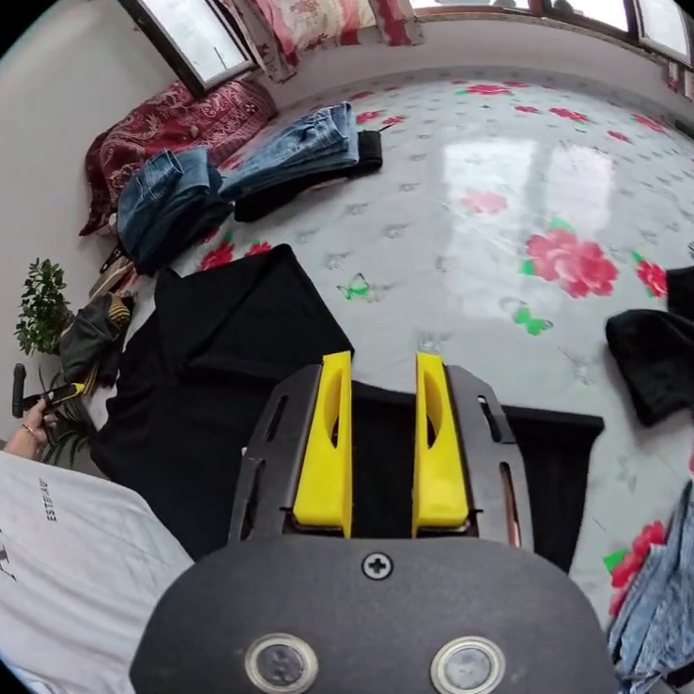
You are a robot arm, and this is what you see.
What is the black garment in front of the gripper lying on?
It is lying on a pale, shiny surface with a floral pattern.
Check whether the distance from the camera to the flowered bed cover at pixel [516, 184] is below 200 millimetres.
No.
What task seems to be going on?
Someone seems to be folding or sorting clothes with hand-held grippers.
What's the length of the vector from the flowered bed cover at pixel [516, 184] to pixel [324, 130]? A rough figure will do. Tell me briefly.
roughly 375 millimetres
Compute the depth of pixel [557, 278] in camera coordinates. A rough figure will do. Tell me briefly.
Roughly 250 millimetres from the viewpoint.
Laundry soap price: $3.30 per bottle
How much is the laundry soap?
The laundry soap is $3.30 per bottle.
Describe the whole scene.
A gripper with yellow fingers is held over a black garment spread on a pale floral surface. Folded jeans and other dark clothes lie around it, with a dark red patterned cloth behind them. A person in a white shirt is at the left near a green plant, and there are windows at the top.
